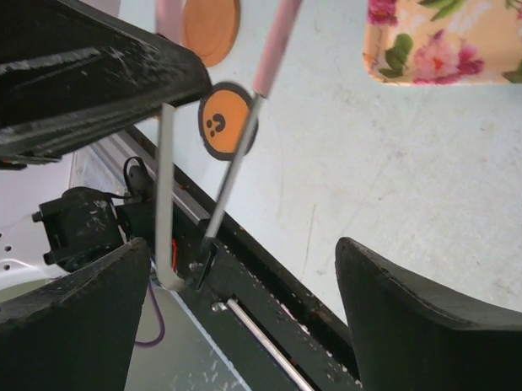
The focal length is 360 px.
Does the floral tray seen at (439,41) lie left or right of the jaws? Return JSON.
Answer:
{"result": "right"}
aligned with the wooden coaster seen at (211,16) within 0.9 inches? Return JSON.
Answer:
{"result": false}
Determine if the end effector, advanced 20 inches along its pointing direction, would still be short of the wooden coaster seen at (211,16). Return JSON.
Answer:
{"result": false}
